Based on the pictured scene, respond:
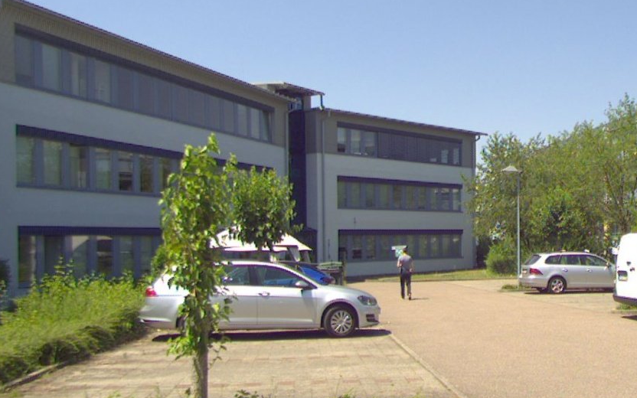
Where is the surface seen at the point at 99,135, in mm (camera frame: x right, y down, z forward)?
(-8001, -2262, 30193)

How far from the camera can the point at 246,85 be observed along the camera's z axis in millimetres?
39722

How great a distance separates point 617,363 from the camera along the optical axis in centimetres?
951

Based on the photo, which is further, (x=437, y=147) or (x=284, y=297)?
(x=437, y=147)

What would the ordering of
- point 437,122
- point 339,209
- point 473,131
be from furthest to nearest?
point 473,131, point 437,122, point 339,209

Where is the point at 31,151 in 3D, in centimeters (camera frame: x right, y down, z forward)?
(-946, -148, 2752)

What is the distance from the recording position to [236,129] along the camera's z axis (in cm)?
3918

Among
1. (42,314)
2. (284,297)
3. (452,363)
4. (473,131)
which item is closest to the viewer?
(452,363)

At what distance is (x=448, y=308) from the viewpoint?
20294mm

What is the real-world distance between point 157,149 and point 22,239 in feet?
21.1

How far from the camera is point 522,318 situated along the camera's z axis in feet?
53.9

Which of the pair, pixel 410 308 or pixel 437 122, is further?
pixel 437 122

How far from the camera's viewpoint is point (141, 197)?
32.2 metres

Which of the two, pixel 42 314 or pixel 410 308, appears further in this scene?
pixel 410 308

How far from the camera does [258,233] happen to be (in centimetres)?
1695

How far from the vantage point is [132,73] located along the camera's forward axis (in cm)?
3224

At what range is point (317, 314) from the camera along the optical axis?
569 inches

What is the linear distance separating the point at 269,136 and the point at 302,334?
92.1 feet

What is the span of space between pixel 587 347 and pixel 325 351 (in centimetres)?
413

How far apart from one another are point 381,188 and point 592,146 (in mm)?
16490

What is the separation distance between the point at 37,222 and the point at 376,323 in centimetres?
1504

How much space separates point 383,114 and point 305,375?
130 feet

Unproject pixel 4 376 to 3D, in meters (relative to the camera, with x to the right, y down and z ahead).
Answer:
(-3.65, 2.03, 9.56)
